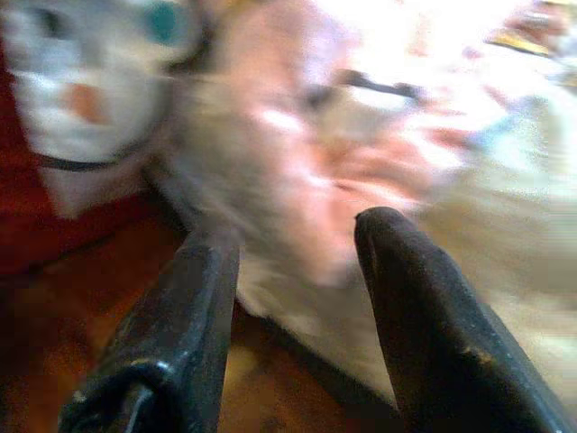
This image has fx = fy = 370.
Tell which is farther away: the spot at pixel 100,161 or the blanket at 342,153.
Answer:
spot at pixel 100,161
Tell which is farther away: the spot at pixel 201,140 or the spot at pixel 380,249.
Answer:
spot at pixel 201,140
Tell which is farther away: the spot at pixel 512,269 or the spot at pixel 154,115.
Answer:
spot at pixel 154,115
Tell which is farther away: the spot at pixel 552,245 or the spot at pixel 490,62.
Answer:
spot at pixel 490,62
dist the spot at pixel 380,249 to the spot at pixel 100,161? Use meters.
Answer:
0.239
